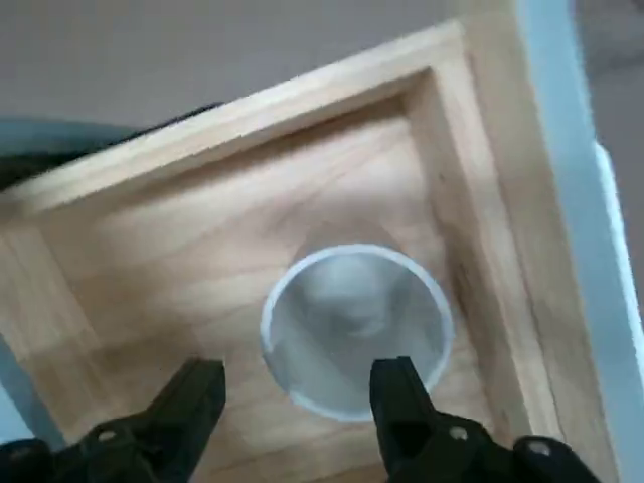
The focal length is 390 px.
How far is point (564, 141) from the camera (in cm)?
12.5
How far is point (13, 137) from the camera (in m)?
0.170
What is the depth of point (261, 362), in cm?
29.3
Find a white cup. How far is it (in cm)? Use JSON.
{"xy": [352, 306], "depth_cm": 27.9}
